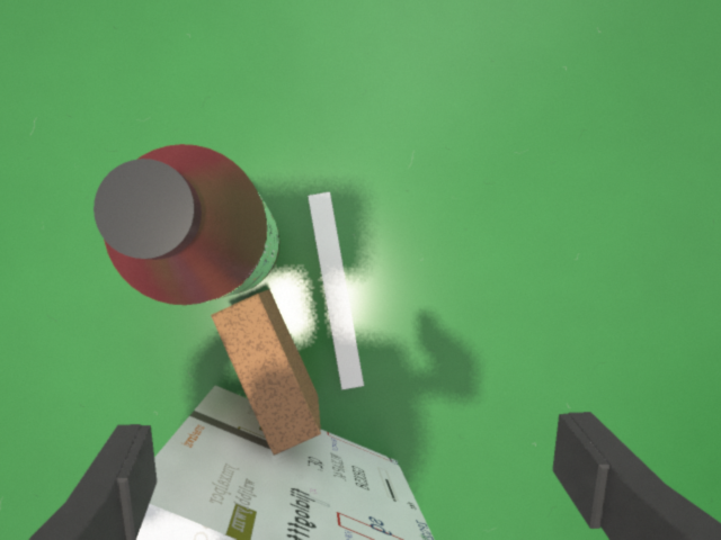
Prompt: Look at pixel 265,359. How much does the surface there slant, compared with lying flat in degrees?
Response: 0

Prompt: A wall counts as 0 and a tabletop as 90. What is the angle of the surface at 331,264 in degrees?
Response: 90

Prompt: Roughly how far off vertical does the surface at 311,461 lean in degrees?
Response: 0

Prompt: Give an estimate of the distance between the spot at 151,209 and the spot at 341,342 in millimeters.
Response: 206

